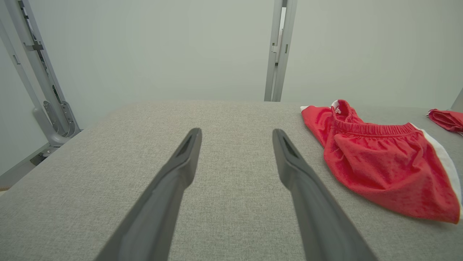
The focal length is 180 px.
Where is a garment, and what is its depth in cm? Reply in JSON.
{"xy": [386, 160], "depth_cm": 21.0}
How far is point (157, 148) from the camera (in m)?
0.312
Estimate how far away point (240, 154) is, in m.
0.298
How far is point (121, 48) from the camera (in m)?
0.745
